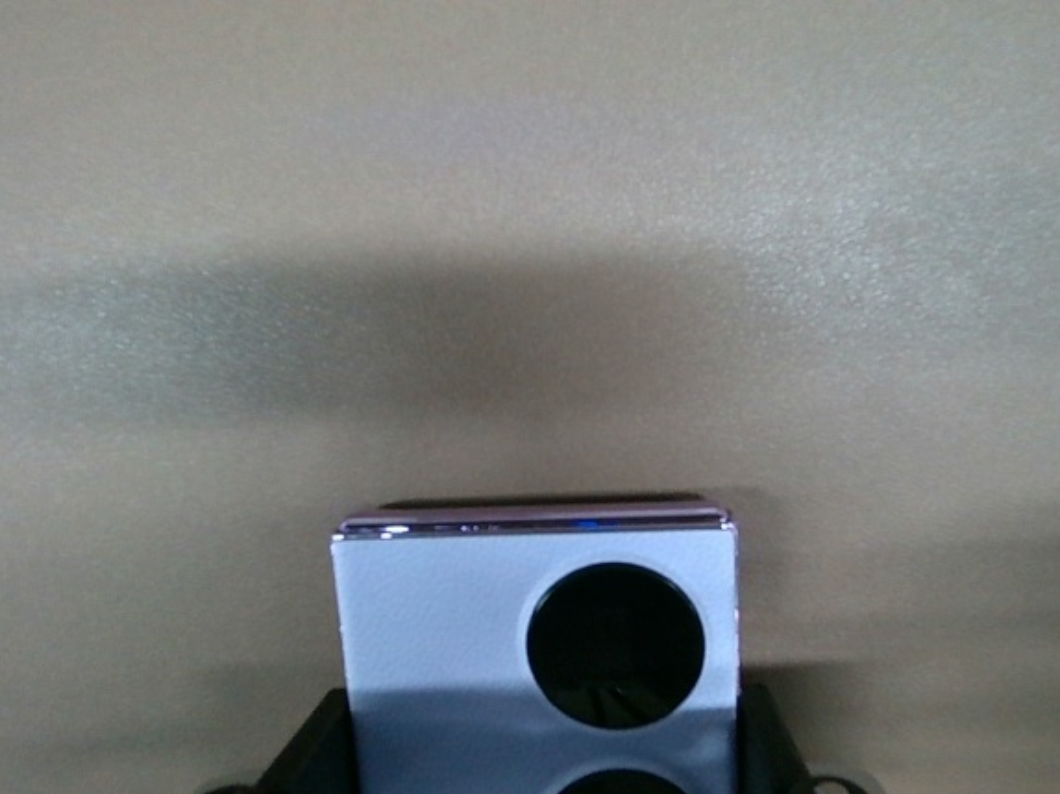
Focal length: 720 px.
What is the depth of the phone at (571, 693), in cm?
13.2
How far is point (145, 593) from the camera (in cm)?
14.8
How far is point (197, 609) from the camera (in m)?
0.15
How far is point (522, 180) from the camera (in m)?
0.13
